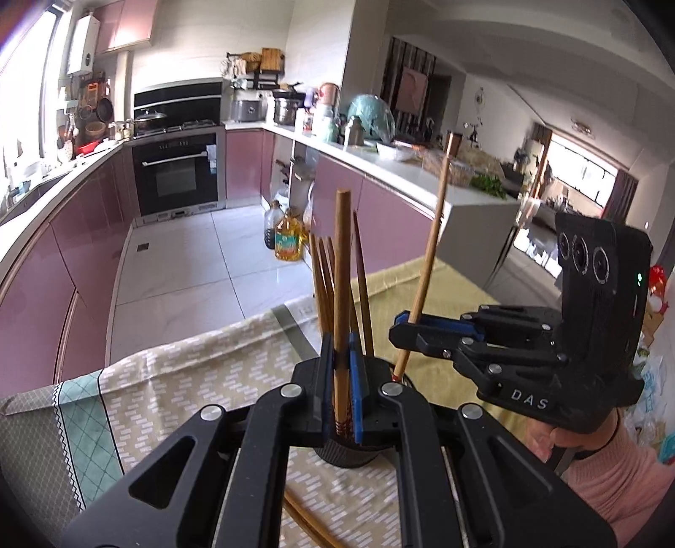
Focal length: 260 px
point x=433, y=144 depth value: 2.45m
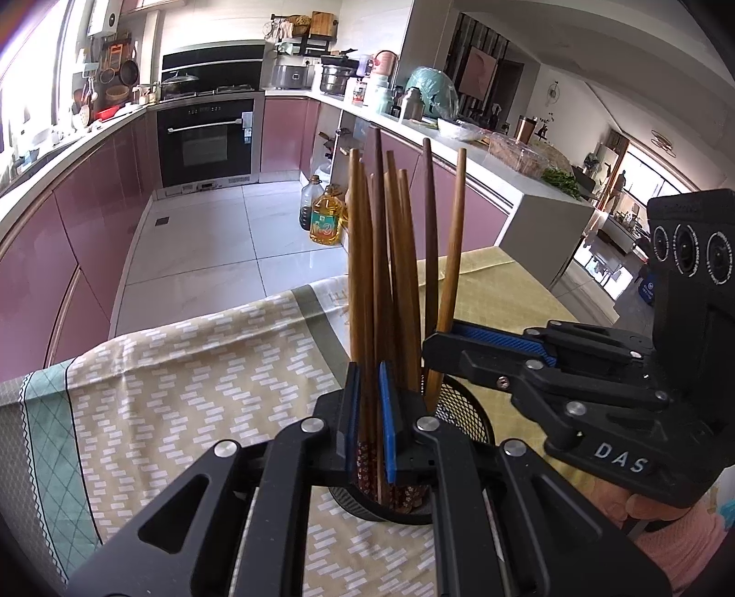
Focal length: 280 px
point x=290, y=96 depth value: 1.64m
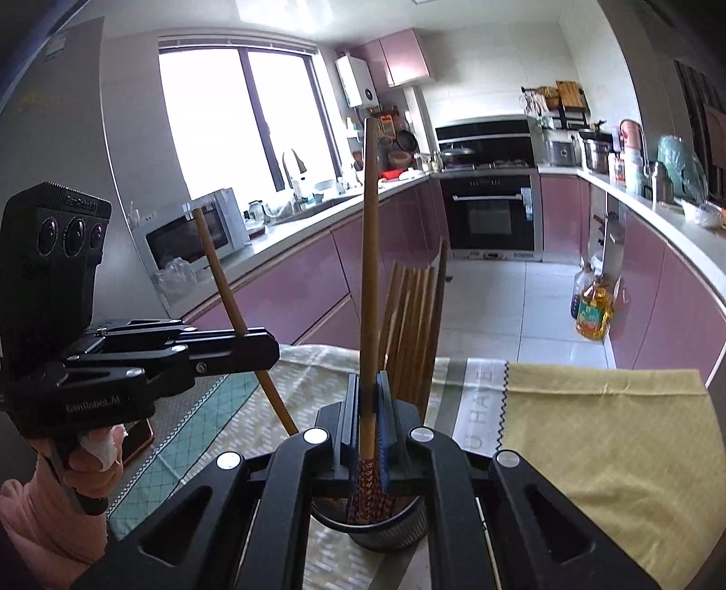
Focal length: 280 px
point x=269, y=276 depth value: 0.89m
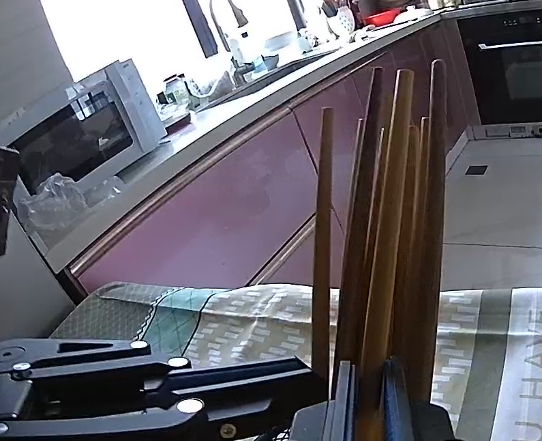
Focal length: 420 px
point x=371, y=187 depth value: 0.13m
